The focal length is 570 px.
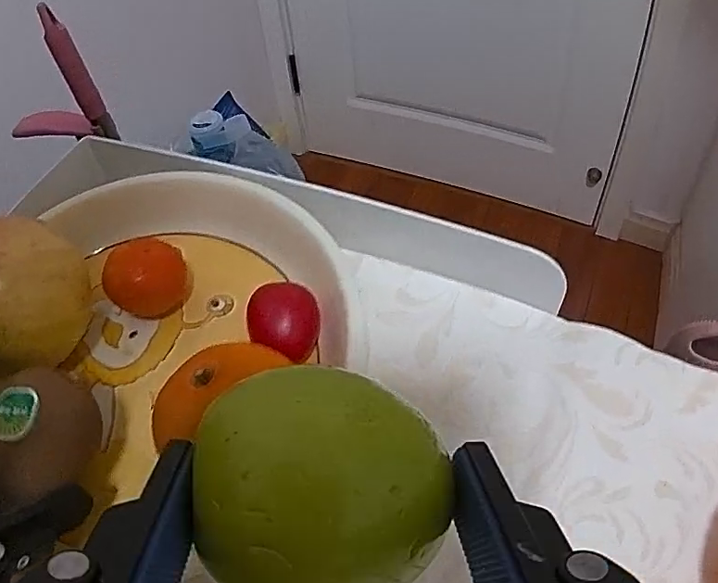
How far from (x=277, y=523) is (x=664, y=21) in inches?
41.35

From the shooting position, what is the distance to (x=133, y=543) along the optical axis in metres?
0.073

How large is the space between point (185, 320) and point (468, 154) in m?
1.123

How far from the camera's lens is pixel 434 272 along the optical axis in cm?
25.2

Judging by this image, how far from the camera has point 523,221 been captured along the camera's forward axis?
1.287 m

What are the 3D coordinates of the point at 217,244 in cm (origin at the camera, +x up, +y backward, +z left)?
(2.3, -26.4, 6.7)

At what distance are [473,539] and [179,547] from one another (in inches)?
2.02

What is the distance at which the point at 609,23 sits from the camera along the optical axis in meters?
0.874

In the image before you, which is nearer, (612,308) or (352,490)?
(352,490)

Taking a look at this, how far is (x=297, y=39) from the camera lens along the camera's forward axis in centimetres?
118.3

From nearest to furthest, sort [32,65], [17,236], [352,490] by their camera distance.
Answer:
[352,490], [17,236], [32,65]

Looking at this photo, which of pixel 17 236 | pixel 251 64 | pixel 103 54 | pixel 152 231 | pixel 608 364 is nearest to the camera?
pixel 17 236

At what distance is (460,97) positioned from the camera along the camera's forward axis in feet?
3.786

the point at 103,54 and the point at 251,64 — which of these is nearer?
the point at 103,54

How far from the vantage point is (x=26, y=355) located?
192 mm

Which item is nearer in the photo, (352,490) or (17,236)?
(352,490)

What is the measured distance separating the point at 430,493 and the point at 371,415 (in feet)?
0.058

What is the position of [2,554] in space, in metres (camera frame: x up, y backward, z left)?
(-0.073, -0.123, 0.098)

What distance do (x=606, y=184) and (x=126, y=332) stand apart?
3.774ft

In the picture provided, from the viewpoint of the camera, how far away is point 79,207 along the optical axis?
257 millimetres

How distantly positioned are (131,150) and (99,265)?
6.3cm

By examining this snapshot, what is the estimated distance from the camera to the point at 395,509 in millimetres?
91

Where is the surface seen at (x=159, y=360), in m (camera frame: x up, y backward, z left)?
(-0.029, -0.229, 0.084)
